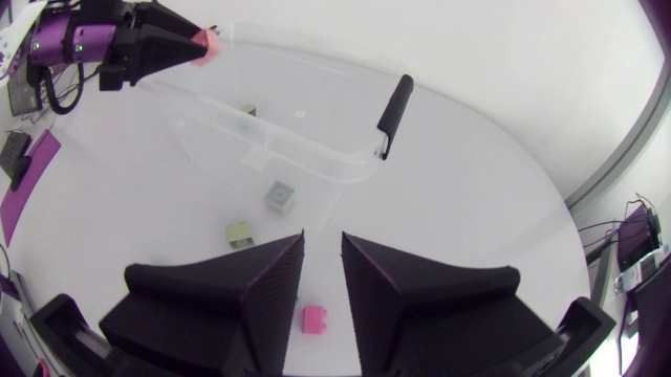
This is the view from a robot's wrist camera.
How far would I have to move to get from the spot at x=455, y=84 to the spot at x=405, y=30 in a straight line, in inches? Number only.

7.7

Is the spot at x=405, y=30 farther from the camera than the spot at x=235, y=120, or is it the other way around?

spot at x=405, y=30

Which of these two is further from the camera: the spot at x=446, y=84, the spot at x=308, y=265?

spot at x=446, y=84

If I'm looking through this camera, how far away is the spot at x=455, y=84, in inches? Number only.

21.0

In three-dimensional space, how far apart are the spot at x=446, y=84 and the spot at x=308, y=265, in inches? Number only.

22.1

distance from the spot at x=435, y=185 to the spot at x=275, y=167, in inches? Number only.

11.2

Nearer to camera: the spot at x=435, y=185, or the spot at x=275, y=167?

spot at x=275, y=167

